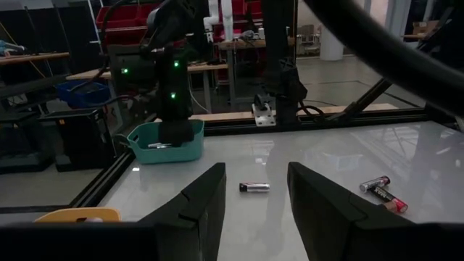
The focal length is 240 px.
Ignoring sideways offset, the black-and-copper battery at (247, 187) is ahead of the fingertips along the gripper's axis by 23.0 cm.
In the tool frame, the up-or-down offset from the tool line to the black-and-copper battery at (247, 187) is 15.8 cm down.
